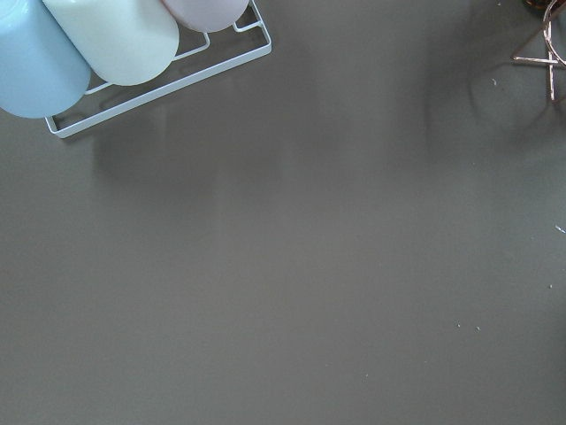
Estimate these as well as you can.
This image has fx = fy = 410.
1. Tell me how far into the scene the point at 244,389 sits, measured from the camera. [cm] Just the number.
37.0
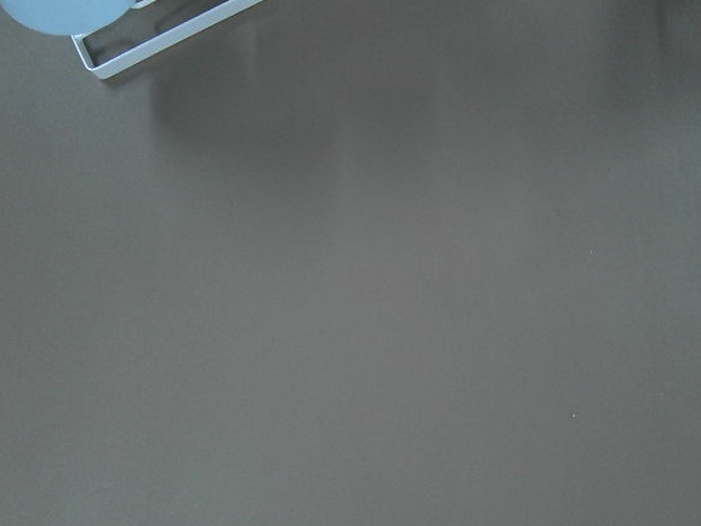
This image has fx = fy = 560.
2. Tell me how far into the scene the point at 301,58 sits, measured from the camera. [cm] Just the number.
36.4
